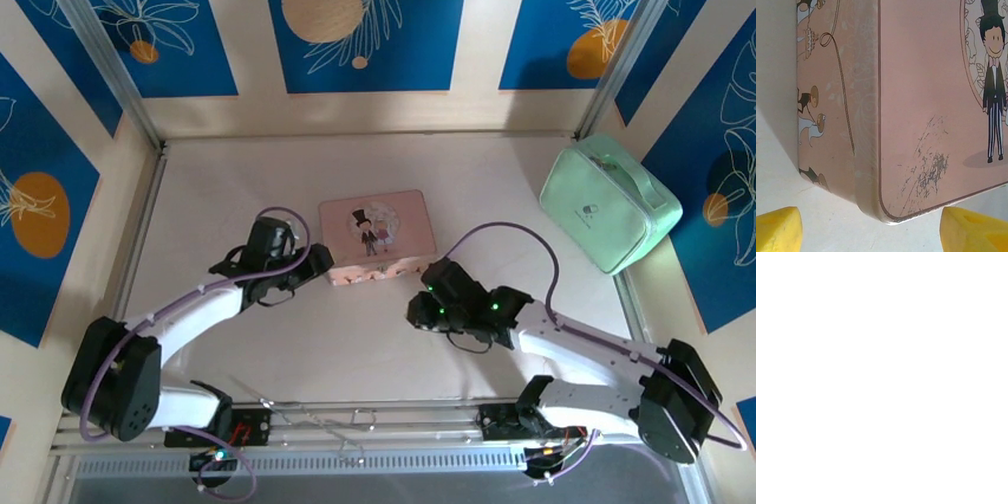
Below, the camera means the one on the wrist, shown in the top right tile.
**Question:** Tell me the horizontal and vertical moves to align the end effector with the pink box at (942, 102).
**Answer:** right: 3.6 centimeters and up: 3.0 centimeters

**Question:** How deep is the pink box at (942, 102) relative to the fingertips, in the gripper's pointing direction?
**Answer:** about 4.7 centimeters

